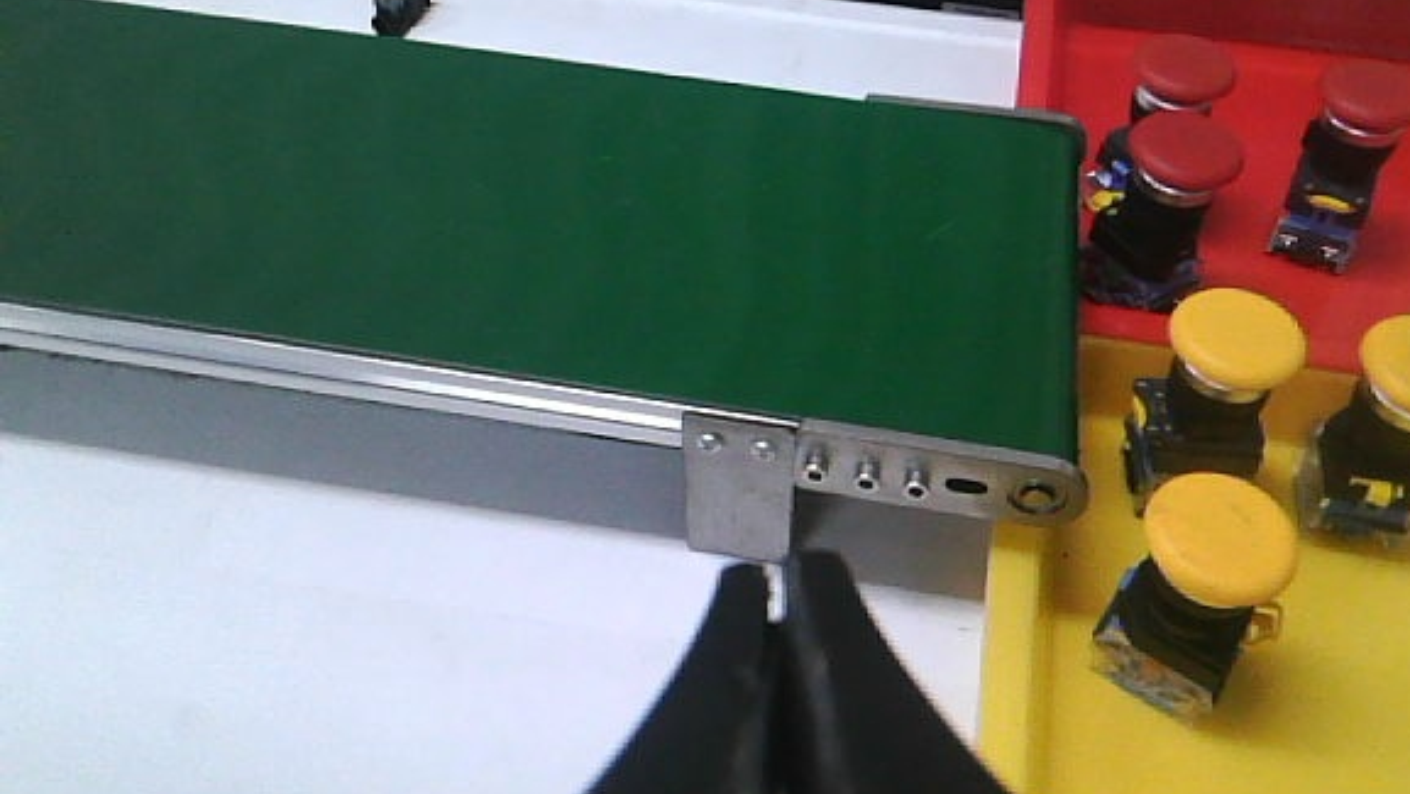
Viewed in portrait after a clockwise quarter-turn, does the yellow button located at (1218, 536) lie toward the bottom or top?
a: bottom
b: top
Answer:
a
Suppose the yellow tray located at (1372, 780) gets bumped leftward in the photo. Does that move it toward the centre?
a: no
b: yes
Answer:
b
